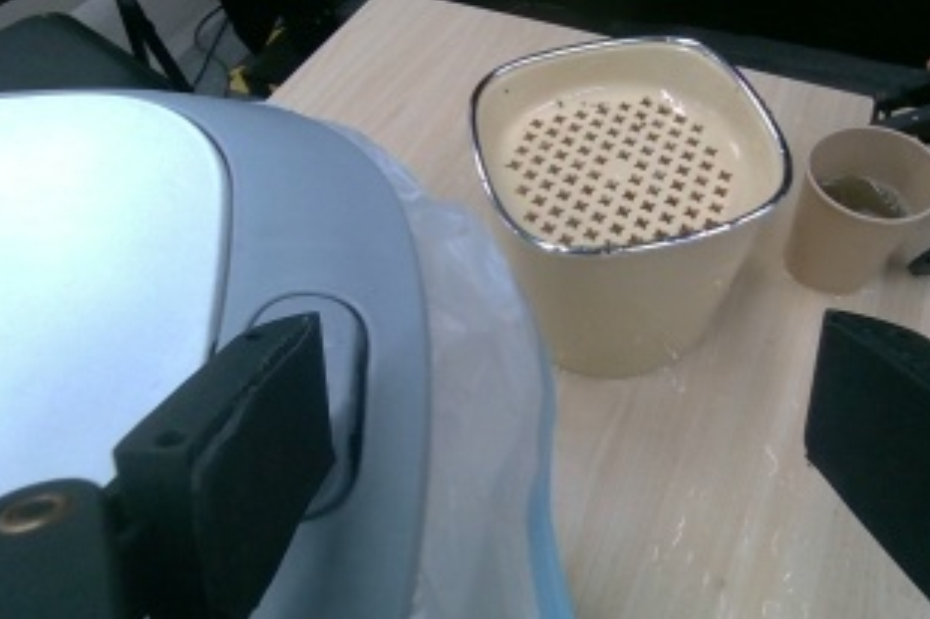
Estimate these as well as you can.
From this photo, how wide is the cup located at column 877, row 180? About 68 mm.
